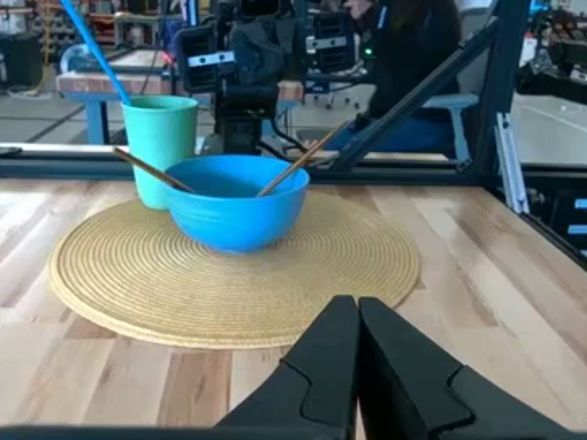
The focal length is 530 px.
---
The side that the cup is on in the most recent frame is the left.
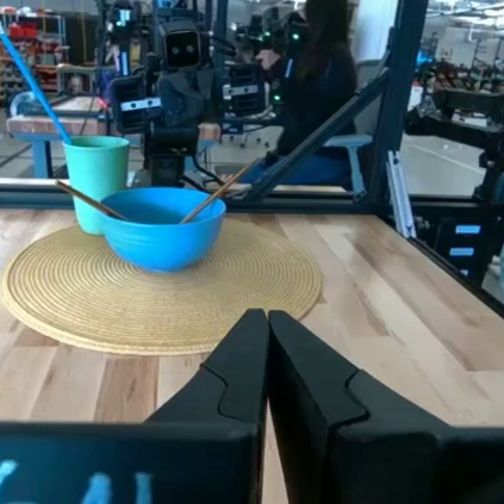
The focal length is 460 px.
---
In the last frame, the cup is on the left.
